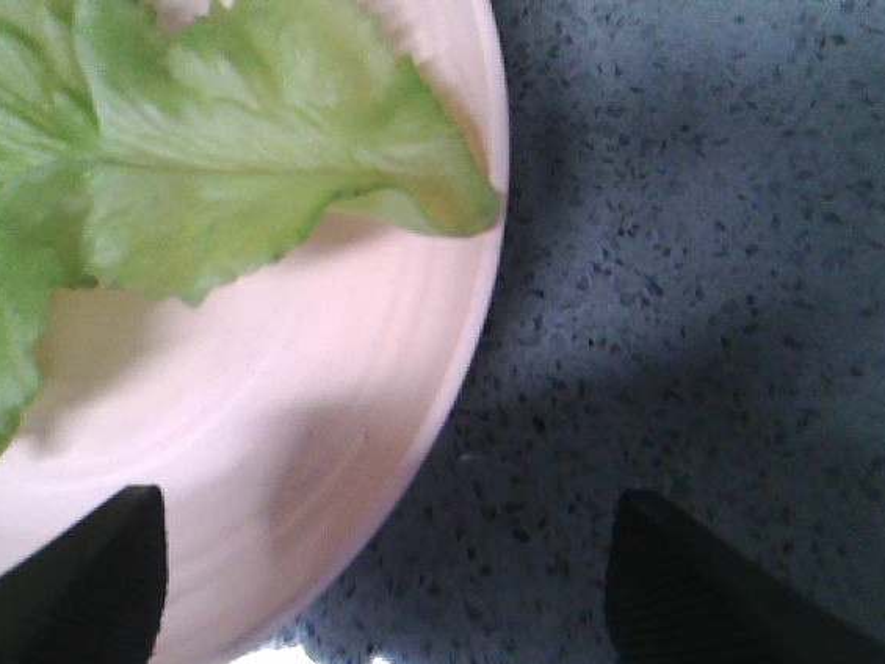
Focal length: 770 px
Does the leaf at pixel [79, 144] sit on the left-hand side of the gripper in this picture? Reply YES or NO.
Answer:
YES
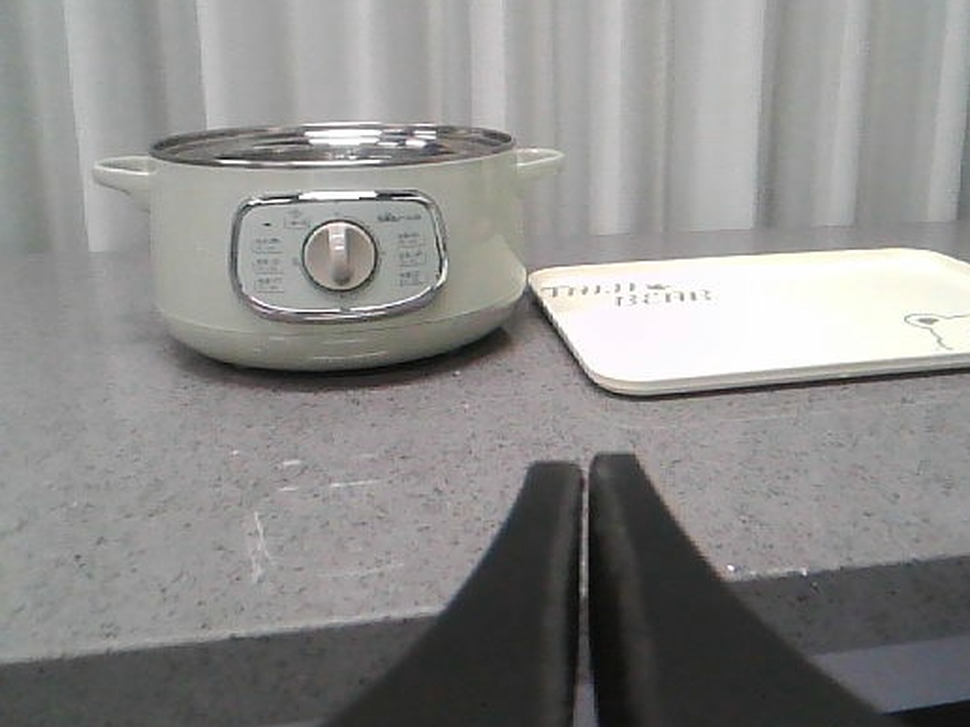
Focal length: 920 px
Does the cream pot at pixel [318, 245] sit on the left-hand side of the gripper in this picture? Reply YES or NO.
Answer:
YES
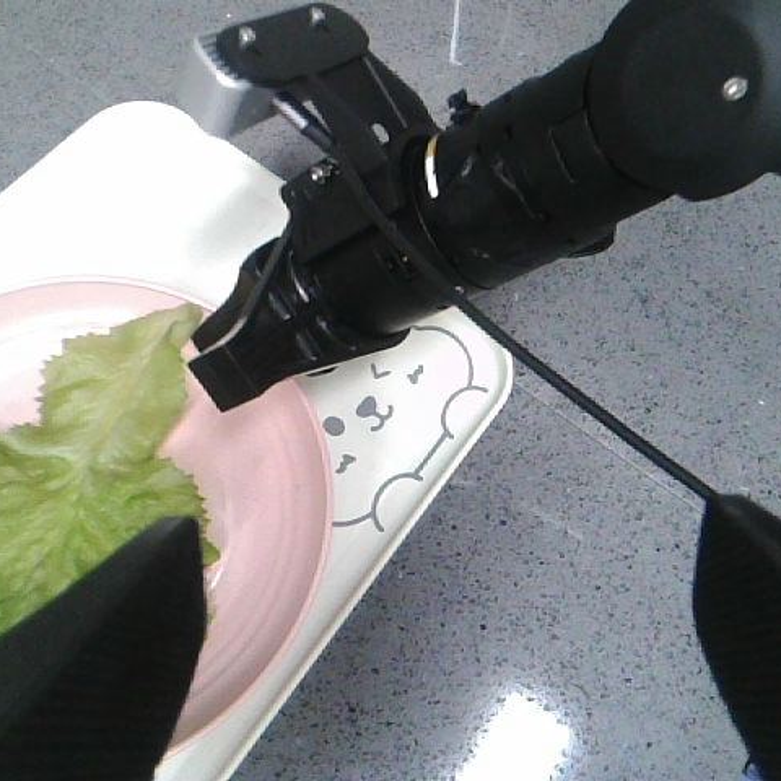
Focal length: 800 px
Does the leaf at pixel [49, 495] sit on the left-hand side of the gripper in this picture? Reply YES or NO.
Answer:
YES
